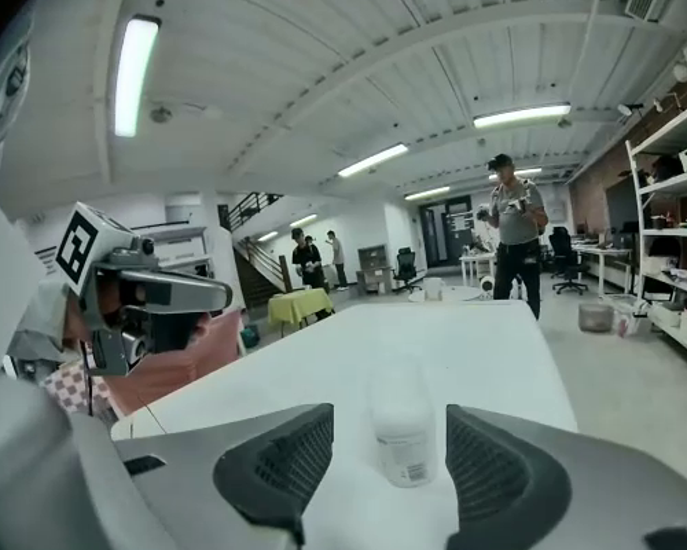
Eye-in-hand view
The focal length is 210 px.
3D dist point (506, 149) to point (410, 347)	5.13 m
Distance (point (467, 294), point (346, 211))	4.92 m
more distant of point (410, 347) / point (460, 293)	point (460, 293)
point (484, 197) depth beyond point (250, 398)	4.49 m
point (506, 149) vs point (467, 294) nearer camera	point (467, 294)
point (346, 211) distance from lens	5.64 m
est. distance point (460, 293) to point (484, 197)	5.24 m
